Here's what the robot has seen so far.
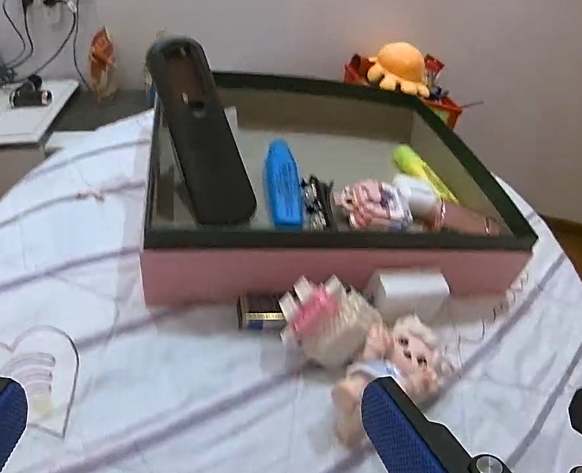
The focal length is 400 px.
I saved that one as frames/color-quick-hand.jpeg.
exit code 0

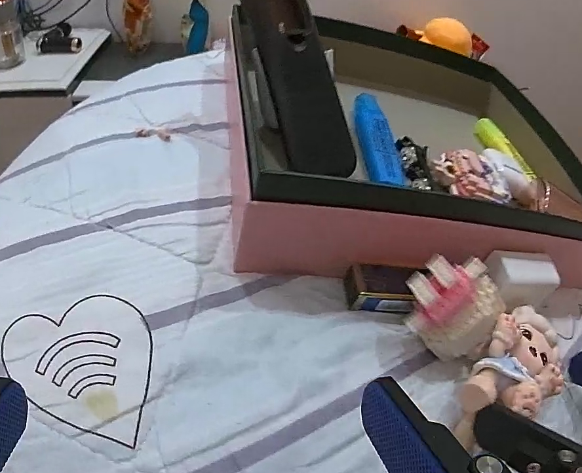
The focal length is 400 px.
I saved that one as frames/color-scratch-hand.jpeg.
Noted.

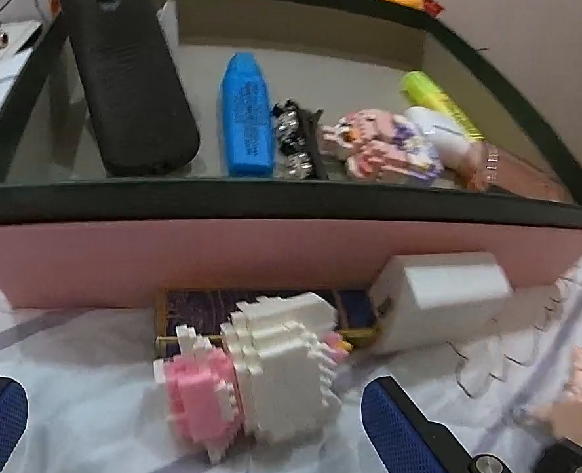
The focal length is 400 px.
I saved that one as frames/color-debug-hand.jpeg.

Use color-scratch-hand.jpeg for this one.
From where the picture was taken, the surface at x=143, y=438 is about 5 inches away.
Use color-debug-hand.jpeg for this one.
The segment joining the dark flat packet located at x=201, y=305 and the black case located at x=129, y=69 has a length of 4 inches.
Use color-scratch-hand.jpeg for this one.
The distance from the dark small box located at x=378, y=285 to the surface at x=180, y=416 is 4 inches.
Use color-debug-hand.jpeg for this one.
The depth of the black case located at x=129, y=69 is 6 inches.
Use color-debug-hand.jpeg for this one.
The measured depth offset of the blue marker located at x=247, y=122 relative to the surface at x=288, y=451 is 3 inches.
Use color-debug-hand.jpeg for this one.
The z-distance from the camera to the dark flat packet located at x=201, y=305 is 5 inches.
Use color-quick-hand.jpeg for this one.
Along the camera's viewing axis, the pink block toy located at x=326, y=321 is 8 inches out.
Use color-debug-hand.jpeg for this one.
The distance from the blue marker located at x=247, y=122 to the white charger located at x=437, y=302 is 5 inches.
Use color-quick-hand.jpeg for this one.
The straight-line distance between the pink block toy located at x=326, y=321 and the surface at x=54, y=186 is 9 inches.
